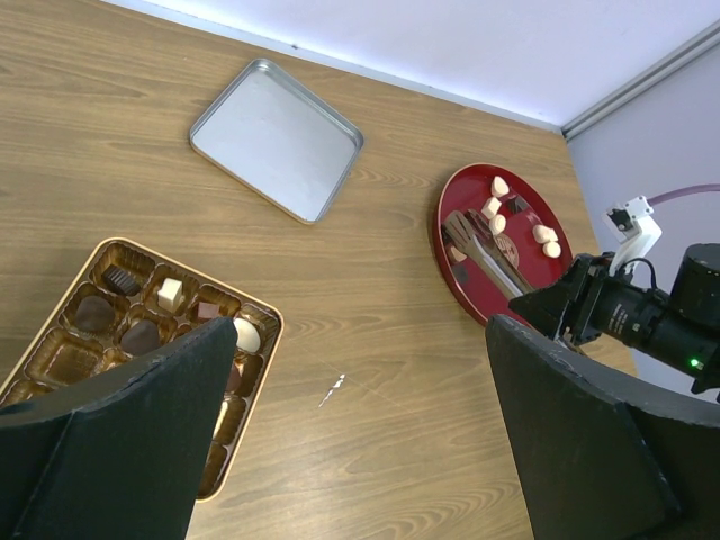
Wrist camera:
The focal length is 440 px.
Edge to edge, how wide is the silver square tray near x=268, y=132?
about 0.191 m
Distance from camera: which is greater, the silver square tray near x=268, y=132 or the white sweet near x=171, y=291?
the silver square tray
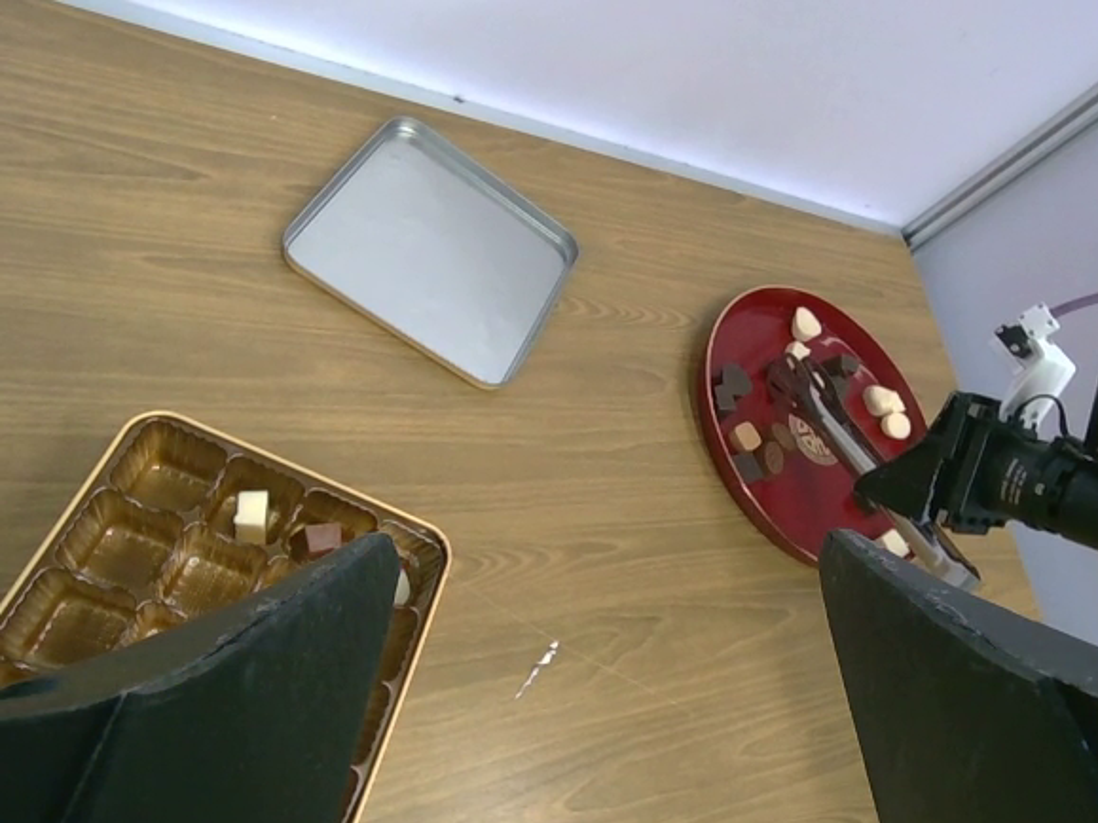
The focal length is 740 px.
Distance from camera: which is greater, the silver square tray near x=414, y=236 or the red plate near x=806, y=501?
the red plate
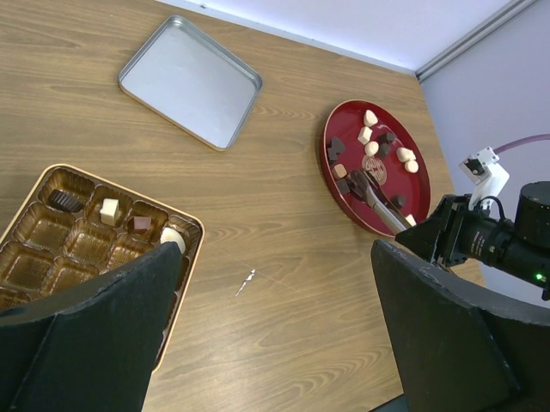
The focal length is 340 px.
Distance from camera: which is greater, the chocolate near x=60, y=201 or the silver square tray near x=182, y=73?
the silver square tray
